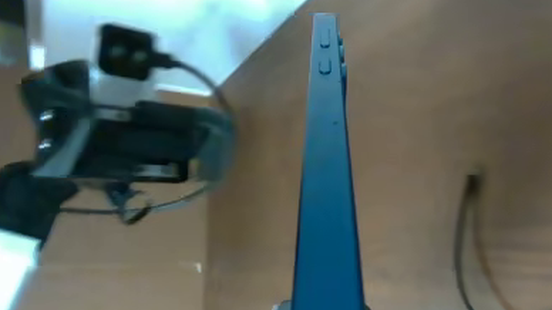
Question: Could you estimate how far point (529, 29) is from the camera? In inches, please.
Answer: 13.8 in

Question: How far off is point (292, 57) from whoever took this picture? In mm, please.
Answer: 762 mm

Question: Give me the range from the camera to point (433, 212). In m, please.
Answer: 0.431 m

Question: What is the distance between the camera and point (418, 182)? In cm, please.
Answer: 45.3 cm

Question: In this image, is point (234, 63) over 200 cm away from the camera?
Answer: No

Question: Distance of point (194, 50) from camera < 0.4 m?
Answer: No

